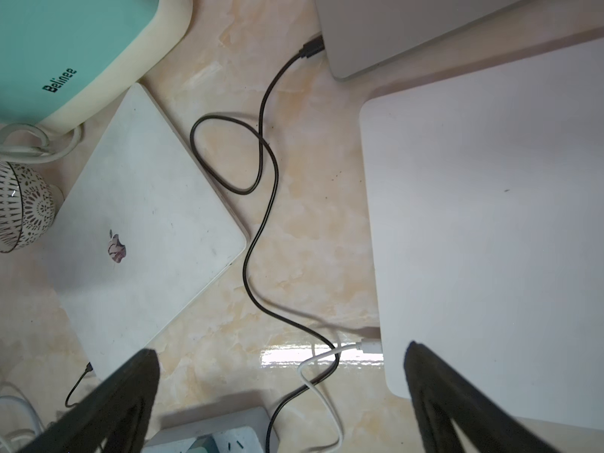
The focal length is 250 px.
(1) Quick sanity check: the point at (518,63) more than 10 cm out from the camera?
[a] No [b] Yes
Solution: b
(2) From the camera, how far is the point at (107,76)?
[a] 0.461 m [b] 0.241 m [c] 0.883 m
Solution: b
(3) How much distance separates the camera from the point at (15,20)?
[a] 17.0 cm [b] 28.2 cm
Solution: a
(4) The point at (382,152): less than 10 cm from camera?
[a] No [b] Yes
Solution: a
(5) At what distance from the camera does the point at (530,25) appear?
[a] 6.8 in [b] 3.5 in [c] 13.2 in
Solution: a
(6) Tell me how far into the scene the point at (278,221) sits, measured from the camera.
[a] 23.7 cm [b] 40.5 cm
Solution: a
